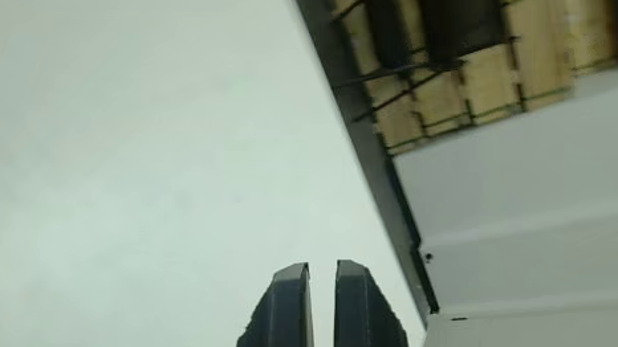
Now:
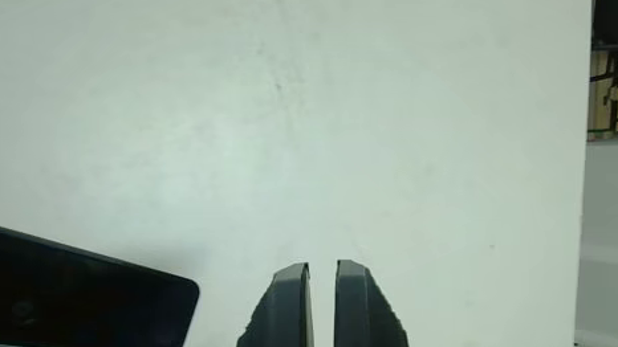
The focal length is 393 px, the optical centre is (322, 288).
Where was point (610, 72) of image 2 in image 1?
[406, 89]
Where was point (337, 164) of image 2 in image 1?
[66, 211]
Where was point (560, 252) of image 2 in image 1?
[363, 239]
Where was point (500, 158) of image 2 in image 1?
[259, 176]
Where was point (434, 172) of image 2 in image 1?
[186, 200]
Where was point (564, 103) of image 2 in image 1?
[313, 124]
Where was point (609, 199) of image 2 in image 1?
[443, 191]
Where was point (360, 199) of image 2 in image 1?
[105, 235]
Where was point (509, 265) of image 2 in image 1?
[310, 260]
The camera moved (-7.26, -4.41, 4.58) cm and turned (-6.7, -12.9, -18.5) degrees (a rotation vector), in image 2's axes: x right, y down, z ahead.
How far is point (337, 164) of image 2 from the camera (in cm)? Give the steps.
Match in image 1: (66, 211)
Lens distortion: small
Without the rotation = (66, 211) rotated by (6.7, 12.9, 18.5) degrees = (210, 113)
Shift in x = 210 - 337 = -127 px
Pixels from centre = 210 - 322 = -112 px
Depth = (focal length × move right - pixels from centre × move ahead) / shift = (393 × (-7.26) - (-112) × 4.58) / (-127) = (-2853.18 - (-512.96)) / (-127) = -2340.22 / (-127) = 18.4 cm
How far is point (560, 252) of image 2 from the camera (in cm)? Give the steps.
Match in image 1: (363, 239)
Lens distortion: small
Without the rotation = (363, 239) rotated by (6.7, 12.9, 18.5) degrees = (479, 220)
Shift in x = 479 - 560 = -81 px
Pixels from centre = 479 - 322 = 157 px
Depth = (focal length × move right - pixels from centre × move ahead) / shift = (393 × (-7.26) - 157 × 4.58) / (-81) = (-2853.18 - 719.06) / (-81) = -3572.24 / (-81) = 44.1 cm
